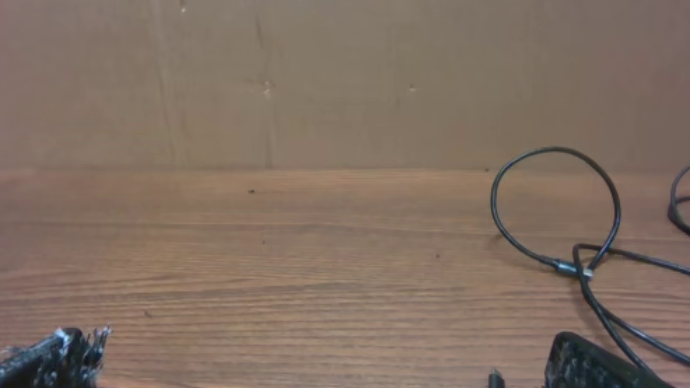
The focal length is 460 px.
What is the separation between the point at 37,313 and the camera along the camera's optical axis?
1.265 ft

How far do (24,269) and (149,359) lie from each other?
212mm

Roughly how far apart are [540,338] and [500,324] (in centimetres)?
3.0

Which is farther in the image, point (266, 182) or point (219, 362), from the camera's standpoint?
point (266, 182)

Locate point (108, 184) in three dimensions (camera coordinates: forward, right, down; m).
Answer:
(0.624, -0.333, -0.014)

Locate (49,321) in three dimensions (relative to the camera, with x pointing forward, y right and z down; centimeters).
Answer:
(37.6, -25.1, 10.8)

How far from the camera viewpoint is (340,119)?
2.017ft

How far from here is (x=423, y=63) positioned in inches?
22.57

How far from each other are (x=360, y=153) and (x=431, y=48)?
0.543 ft

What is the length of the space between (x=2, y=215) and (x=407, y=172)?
1.721ft

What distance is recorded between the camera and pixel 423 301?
386mm

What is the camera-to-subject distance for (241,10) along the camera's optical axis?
56.6cm

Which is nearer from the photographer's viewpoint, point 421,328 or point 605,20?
point 421,328

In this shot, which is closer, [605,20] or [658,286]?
[658,286]

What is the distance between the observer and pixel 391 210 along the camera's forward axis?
529 millimetres

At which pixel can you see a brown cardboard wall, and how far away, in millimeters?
(304, 49), 579 millimeters

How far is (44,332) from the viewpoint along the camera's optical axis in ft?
1.194

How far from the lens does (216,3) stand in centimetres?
56.6
